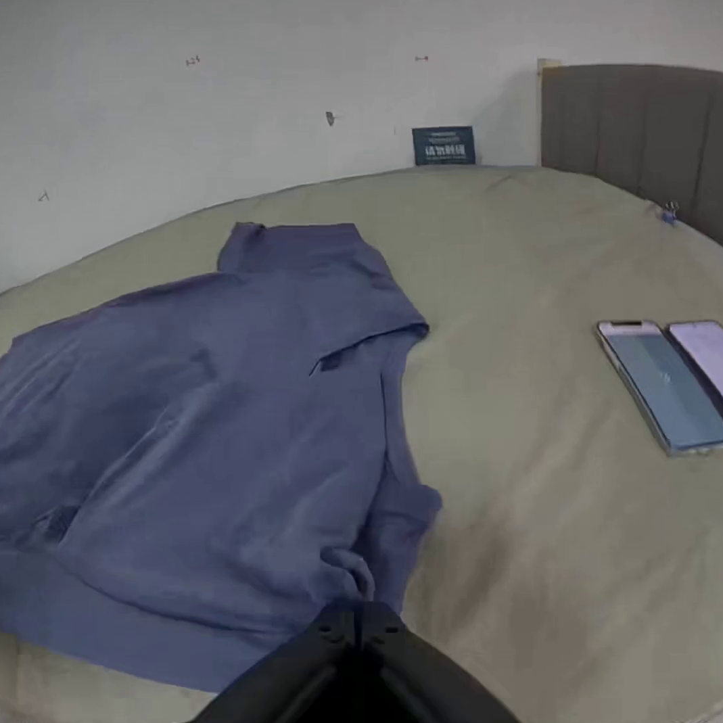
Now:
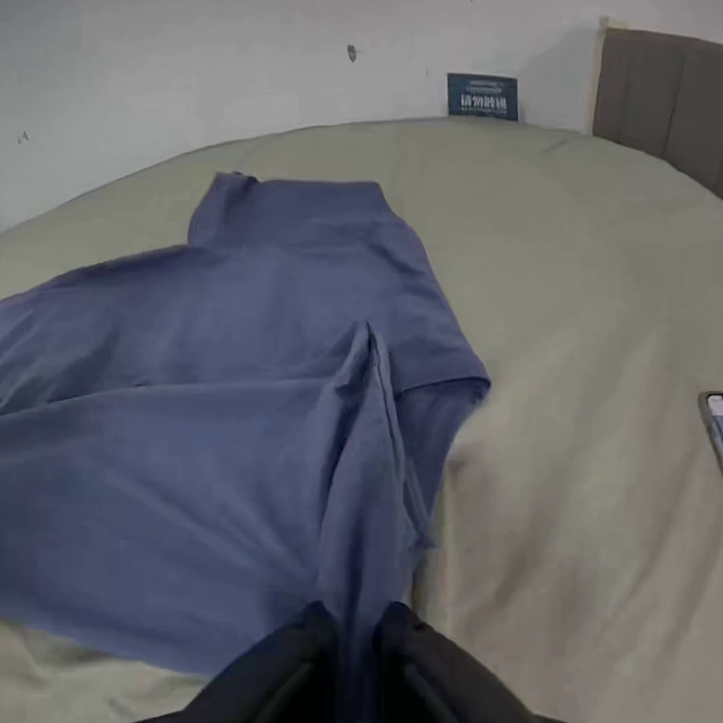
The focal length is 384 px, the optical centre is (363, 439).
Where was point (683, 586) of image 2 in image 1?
[583, 431]
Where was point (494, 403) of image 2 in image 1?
[431, 340]
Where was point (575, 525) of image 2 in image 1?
[489, 397]
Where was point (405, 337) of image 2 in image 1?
[374, 315]
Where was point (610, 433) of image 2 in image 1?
[515, 349]
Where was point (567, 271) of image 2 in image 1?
[491, 264]
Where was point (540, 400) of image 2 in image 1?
[464, 336]
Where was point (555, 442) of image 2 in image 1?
[473, 356]
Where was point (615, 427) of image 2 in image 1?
[519, 346]
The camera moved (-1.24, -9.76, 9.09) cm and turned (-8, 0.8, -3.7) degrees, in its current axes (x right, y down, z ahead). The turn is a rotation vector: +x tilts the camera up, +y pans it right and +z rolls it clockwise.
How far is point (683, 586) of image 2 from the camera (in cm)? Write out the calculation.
In image 1: (583, 431)
Lens distortion: too large to triangulate
Depth ~ 13.3 cm
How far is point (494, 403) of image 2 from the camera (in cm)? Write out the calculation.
In image 1: (431, 340)
Lens distortion: small
With the camera's turn undone = (431, 340) rotated by (8, -0.8, 3.7) degrees = (437, 285)
Shift in y = 285 - 403 = -118 px
Pixels from centre = 285 - 439 = -154 px
Depth = (focal length * move down - pixels from centre * move ahead) / shift = (384 * (-9.76) - (-154) * 9.09) / (-118) = (-3747.84 - (-1399.86)) / (-118) = -2347.98 / (-118) = 19.9 cm
